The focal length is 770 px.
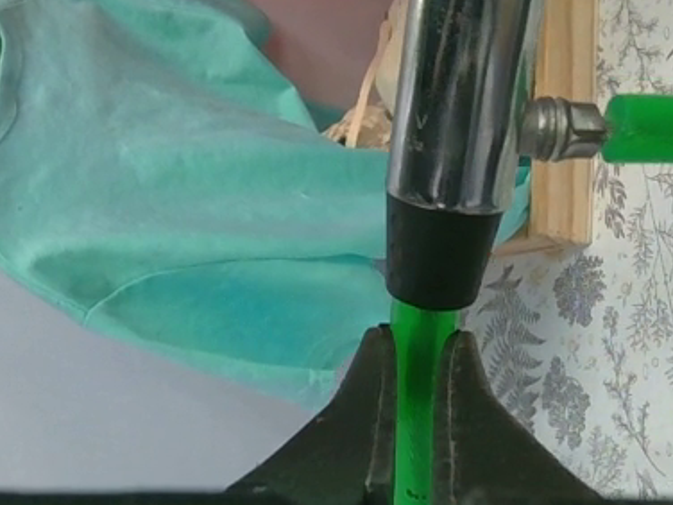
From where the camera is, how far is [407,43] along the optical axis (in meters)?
0.121

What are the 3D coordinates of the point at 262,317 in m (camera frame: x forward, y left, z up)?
(0.468, 0.042, -0.039)

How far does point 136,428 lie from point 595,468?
379 mm

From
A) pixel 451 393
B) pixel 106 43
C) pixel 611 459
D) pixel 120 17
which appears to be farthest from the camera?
pixel 120 17

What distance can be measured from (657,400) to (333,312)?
23.1 centimetres

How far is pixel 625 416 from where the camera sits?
1.736ft

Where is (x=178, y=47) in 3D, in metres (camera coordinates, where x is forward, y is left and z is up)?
(0.710, 0.139, 0.184)

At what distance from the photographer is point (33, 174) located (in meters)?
0.485

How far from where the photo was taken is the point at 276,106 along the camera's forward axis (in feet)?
2.380

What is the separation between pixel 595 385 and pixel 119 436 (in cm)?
39.4

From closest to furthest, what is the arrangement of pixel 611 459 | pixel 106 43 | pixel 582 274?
1. pixel 611 459
2. pixel 582 274
3. pixel 106 43

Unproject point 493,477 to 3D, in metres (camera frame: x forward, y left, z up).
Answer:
(0.079, -0.016, -0.023)

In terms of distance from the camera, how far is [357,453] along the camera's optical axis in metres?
0.087

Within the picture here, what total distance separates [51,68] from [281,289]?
0.859 feet

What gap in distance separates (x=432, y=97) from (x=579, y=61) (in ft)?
1.748

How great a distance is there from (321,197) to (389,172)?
0.409 meters

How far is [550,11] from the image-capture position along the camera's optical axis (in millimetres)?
597

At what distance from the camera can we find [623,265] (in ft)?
1.805

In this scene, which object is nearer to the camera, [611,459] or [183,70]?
[611,459]

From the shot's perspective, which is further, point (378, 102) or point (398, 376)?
point (378, 102)

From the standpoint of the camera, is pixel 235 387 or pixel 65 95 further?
pixel 235 387

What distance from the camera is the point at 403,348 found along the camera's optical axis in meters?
0.136

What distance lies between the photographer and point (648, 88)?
1.800ft
